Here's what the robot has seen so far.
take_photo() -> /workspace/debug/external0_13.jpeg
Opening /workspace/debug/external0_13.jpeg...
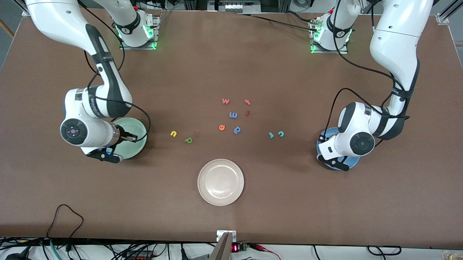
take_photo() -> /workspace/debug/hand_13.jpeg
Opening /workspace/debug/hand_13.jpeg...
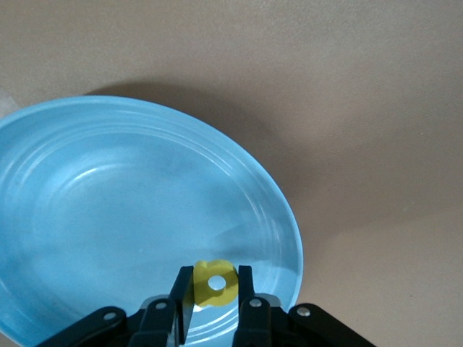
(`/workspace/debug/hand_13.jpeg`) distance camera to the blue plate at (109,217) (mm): 167
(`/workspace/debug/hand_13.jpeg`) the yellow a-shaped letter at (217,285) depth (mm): 153
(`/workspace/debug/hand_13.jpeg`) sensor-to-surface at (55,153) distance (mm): 147
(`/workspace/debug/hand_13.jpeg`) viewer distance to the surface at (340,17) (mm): 132
